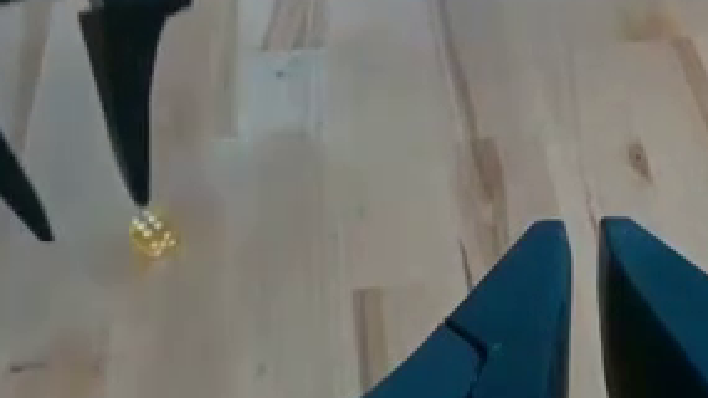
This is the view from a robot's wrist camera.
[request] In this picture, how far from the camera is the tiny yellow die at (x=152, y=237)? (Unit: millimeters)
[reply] 339 mm.
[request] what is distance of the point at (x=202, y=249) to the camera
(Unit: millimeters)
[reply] 337 mm.
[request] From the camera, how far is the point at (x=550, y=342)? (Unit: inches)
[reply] 2.8 in.
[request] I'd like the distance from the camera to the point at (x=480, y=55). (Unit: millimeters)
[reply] 380 mm.
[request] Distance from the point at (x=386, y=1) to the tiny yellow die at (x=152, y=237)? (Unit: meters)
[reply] 0.160 m.
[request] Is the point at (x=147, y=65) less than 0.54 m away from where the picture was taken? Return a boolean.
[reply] True
